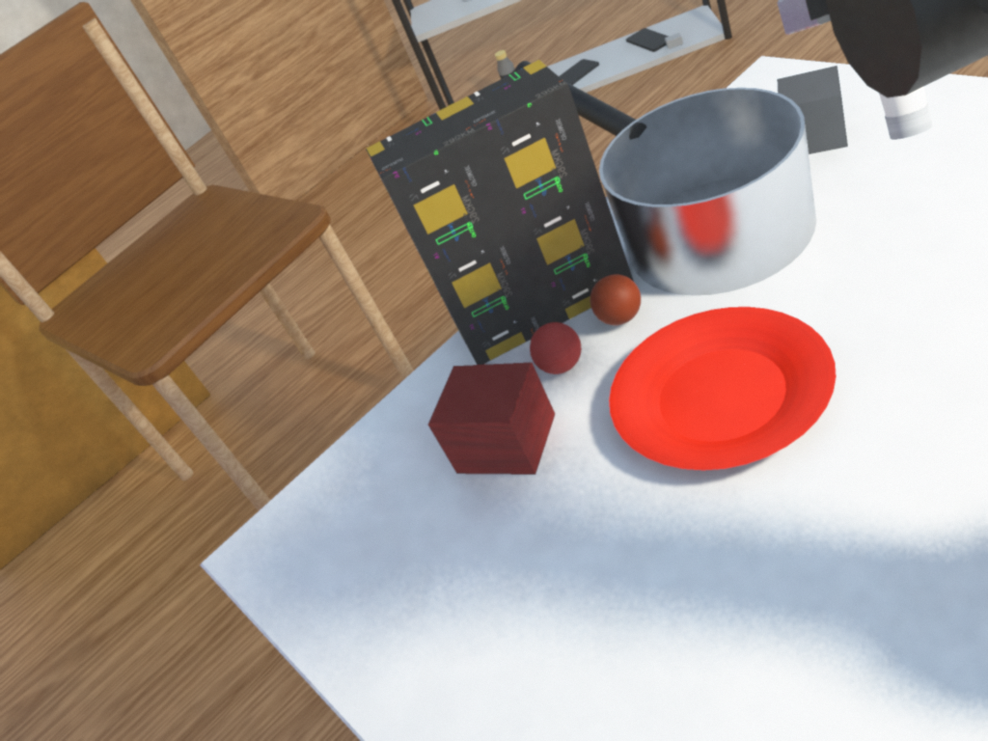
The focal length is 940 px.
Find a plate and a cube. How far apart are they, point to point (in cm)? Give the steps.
Plate: at (723, 388), depth ≈ 69.9 cm
Cube: at (818, 107), depth ≈ 84.0 cm
Gap across the image ≈ 27.7 cm
Depth gap = 84.0 − 69.9 = 14.1 cm
Straight-line distance = √(gap across the image² + depth gap²) = √(27.7² + 14.1²) = 31.1 cm
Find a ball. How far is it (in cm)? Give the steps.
Location: (616, 300)
Edge pixels: (590, 300), (640, 300)
Size in pixels = 640 − 590 = 50 px
Physical size ≈ 4.0 cm
Distance = focal length × physical size ÷ size in pixels = 940 × 4.0 ÷ 50 = 75.2 cm
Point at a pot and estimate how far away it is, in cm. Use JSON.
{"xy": [704, 166], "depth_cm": 88.2}
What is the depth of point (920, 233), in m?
0.747
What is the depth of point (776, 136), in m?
0.822
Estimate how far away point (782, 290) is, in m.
0.757
